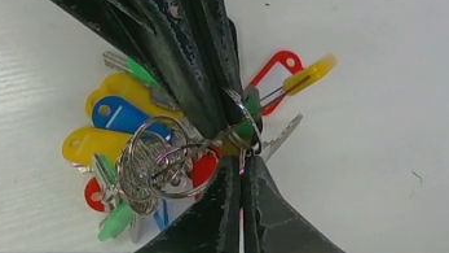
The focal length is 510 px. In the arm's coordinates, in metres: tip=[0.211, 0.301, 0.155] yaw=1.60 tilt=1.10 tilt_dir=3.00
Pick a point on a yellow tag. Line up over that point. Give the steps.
Yellow tag: at (87, 142)
Where the gripper would land: (166, 183)
Error right in the picture ≈ -0.043 m
Error up in the picture ≈ 0.021 m
Picture right, in the arm's axes = (cos(yaw), sin(yaw)) = (cos(1.60), sin(1.60)) = (-0.029, 1.000)
Picture up, in the arm's axes = (-sin(yaw), cos(yaw)) = (-1.000, -0.029)
Move = error right × picture right + error up × picture up = -0.043 × (-0.029, 1.000) + 0.021 × (-1.000, -0.029) = (-0.020, -0.044) m
Target = tip + move = (0.211, 0.301) + (-0.020, -0.044) = (0.191, 0.257) m
Distance to move = √((-0.020)² + (-0.044)²) = 0.048 m
Lined up before moving (within 0.02 m)? 0.048 ≥ 0.02, so no
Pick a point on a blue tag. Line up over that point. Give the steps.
Blue tag: at (115, 113)
Where the gripper would land: (166, 183)
Error right in the picture ≈ -0.030 m
Error up in the picture ≈ 0.036 m
Picture right, in the arm's axes = (cos(yaw), sin(yaw)) = (cos(1.60), sin(1.60)) = (-0.029, 1.000)
Picture up, in the arm's axes = (-sin(yaw), cos(yaw)) = (-1.000, -0.029)
Move = error right × picture right + error up × picture up = -0.030 × (-0.029, 1.000) + 0.036 × (-1.000, -0.029) = (-0.035, -0.031) m
Target = tip + move = (0.211, 0.301) + (-0.035, -0.031) = (0.176, 0.270) m
Distance to move = √((-0.035)² + (-0.031)²) = 0.047 m
Lined up before moving (within 0.02 m)? 0.047 ≥ 0.02, so no
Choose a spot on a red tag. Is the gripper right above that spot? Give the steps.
Red tag: at (285, 61)
Where the gripper would land: (166, 183)
Error right in the picture ≈ 0.073 m
Error up in the picture ≈ 0.076 m
Picture right, in the arm's axes = (cos(yaw), sin(yaw)) = (cos(1.60), sin(1.60)) = (-0.029, 1.000)
Picture up, in the arm's axes = (-sin(yaw), cos(yaw)) = (-1.000, -0.029)
Move = error right × picture right + error up × picture up = 0.073 × (-0.029, 1.000) + 0.076 × (-1.000, -0.029) = (-0.078, 0.071) m
Target = tip + move = (0.211, 0.301) + (-0.078, 0.071) = (0.133, 0.372) m
Distance to move = √((-0.078)² + 0.071²) = 0.105 m
Lined up (within 0.02 m)? 0.105 ≥ 0.02, so no
